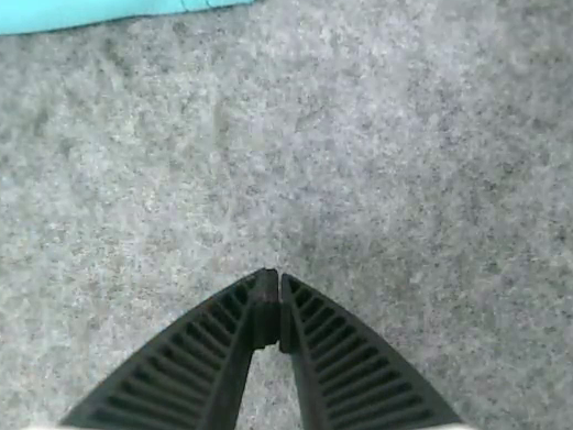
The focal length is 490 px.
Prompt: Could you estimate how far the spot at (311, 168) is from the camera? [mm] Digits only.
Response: 142

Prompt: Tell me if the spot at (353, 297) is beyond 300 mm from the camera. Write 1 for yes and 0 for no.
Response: 0

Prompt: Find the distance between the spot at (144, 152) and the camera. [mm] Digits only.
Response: 147

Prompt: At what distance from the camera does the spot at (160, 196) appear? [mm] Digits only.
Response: 146

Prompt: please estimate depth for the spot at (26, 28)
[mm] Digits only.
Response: 148

